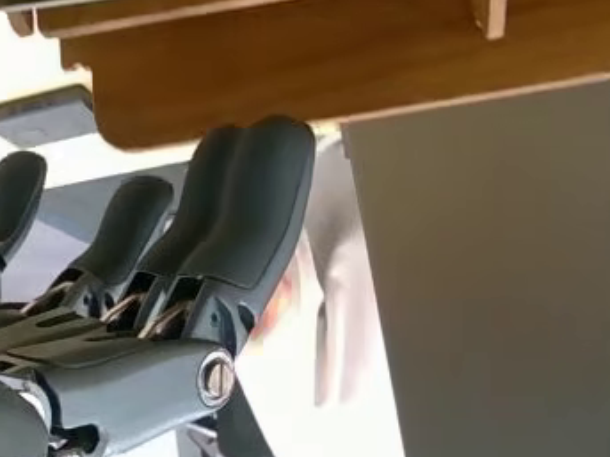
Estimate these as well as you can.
The point at (367,84) or the point at (591,132), which one's closer? -> The point at (367,84).
Distance of the point at (543,155) relative to the point at (367,84)? In millimeters, please. A rough figure will do. -> 185mm.
Could you estimate how far the point at (543,155) is from the camera? In millimeters, please. A rough figure will do. -> 345mm.
Distance of the point at (600,404) from the lens? In millimeters, please. A rough figure will do. -> 304mm.
Which is the more faraway one, the point at (367,68) or the point at (582,413)? -> The point at (582,413).
Distance of the point at (582,413) relative to the point at (591,132)? In millimeters, please. A rough figure will do. -> 118mm.
Tell me the distance between the camera and the point at (436,216). In millimeters, please. A rough figure will do. -> 338mm.
Compute the norm of the vector from the point at (600,404) to the point at (436,216). In millimeters, please. A rough figure will do. -> 91mm.
